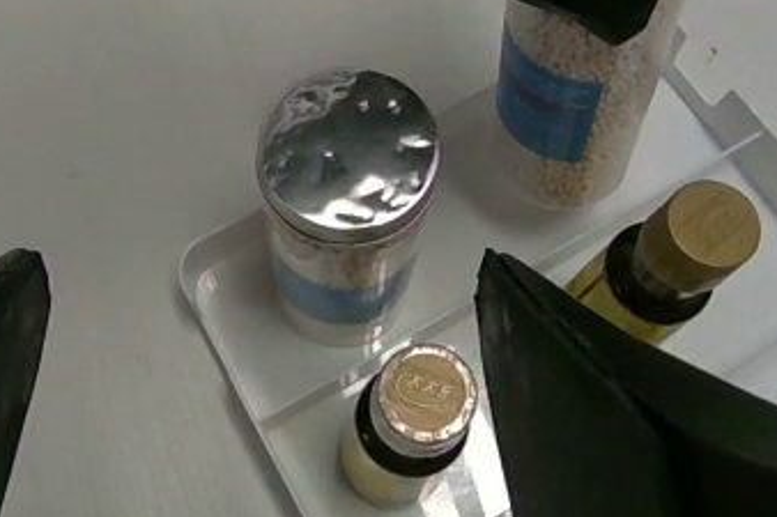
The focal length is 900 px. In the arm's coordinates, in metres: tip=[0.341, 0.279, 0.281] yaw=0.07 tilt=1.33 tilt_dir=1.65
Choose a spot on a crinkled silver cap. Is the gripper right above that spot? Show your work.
Crinkled silver cap: pixel (345, 212)
Where the gripper would land: (291, 474)
Offset right in the picture ≈ 0.018 m
Offset up in the picture ≈ 0.059 m
Picture right, in the arm's axes = (cos(yaw), sin(yaw)) = (cos(0.07), sin(0.07)) = (0.998, 0.070)
Picture up, in the arm's axes = (-sin(yaw), cos(yaw)) = (-0.070, 0.998)
Move = offset right × picture right + offset up × picture up = 0.018 × (0.998, 0.070) + 0.059 × (-0.070, 0.998) = (0.014, 0.060) m
Goal = tip + move = (0.341, 0.279) + (0.014, 0.060) = (0.355, 0.339) m
Distance to move = √(0.014² + 0.060²) = 0.062 m
Lined up (within 0.02 m)? 0.062 ≥ 0.02, so no
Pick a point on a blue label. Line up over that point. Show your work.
Blue label: pixel (571, 104)
Where the gripper would land: (291, 474)
Offset right in the picture ≈ 0.105 m
Offset up in the picture ≈ 0.120 m
Picture right, in the arm's axes = (cos(yaw), sin(yaw)) = (cos(0.07), sin(0.07)) = (0.998, 0.070)
Picture up, in the arm's axes = (-sin(yaw), cos(yaw)) = (-0.070, 0.998)
Move = offset right × picture right + offset up × picture up = 0.105 × (0.998, 0.070) + 0.120 × (-0.070, 0.998) = (0.096, 0.127) m
Goal = tip + move = (0.341, 0.279) + (0.096, 0.127) = (0.437, 0.406) m
Distance to move = √(0.096² + 0.127²) = 0.159 m
Lined up to begin with (within 0.02 m)? 0.159 ≥ 0.02, so no
